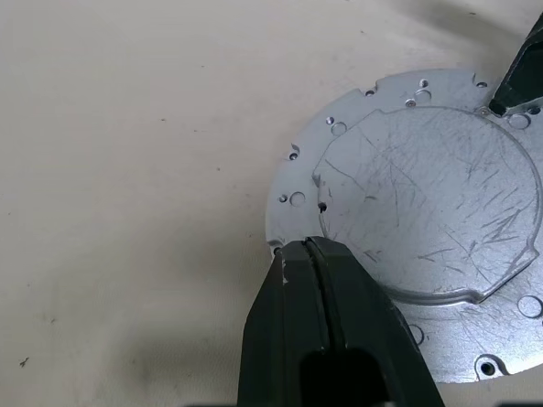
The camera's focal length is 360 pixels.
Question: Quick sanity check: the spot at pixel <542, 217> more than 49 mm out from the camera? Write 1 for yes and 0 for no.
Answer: 1

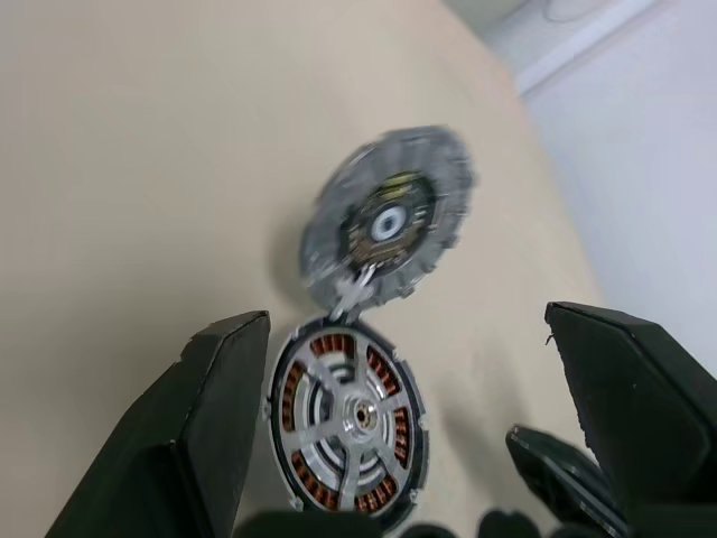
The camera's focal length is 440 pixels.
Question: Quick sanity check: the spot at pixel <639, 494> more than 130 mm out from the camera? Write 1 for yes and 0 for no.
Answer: 0

